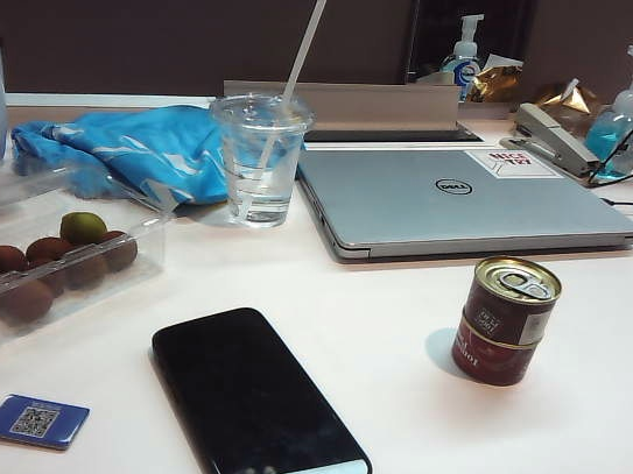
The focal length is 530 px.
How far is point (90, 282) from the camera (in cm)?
38.6
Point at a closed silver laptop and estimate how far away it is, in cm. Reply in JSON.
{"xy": [468, 198], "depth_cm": 56.6}
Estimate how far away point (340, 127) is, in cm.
80.7
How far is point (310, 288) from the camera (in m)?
0.44
